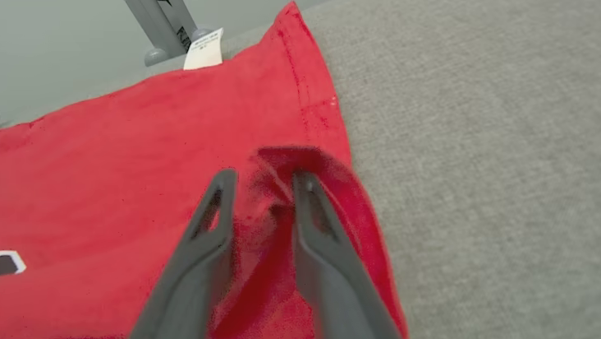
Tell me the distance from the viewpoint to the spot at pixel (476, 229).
Approx. 130 mm.

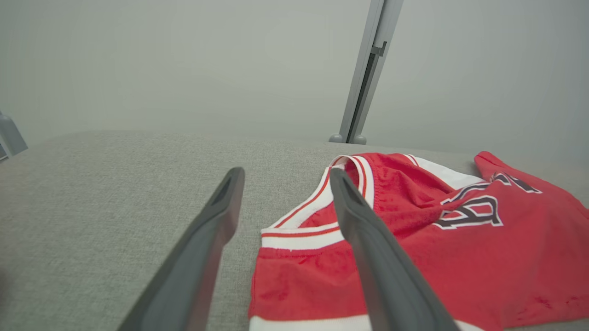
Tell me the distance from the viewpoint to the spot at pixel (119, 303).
Approx. 144 mm.

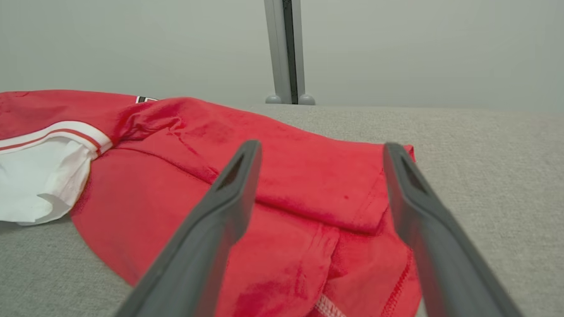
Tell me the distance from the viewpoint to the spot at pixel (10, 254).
Approx. 240 mm.

